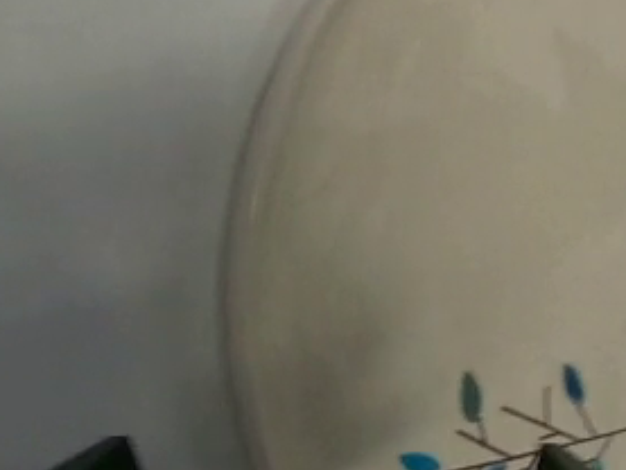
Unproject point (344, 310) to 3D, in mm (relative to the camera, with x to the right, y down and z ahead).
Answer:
(7, 16, 189)

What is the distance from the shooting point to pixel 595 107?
22.5cm

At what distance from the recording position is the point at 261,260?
0.584 feet

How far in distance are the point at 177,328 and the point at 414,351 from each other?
5.8 cm

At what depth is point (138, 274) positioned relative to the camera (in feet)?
0.541

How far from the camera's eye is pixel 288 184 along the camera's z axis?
180mm

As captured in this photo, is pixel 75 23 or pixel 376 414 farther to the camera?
pixel 376 414

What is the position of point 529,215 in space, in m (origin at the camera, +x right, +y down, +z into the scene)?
(0.053, -0.004, 0.216)

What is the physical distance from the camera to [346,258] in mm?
189

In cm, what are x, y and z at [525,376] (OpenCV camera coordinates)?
(5.4, 3.6, 21.9)

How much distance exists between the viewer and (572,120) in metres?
0.221

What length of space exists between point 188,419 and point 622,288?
5.04 inches

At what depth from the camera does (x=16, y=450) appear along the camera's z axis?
15.5cm

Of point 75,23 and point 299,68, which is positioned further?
point 299,68

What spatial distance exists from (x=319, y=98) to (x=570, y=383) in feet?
0.344

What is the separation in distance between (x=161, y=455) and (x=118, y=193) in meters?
0.051

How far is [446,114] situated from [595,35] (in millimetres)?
52

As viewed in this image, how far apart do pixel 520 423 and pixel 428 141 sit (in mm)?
77

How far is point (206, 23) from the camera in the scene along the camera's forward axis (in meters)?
0.169

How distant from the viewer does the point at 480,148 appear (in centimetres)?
20.6
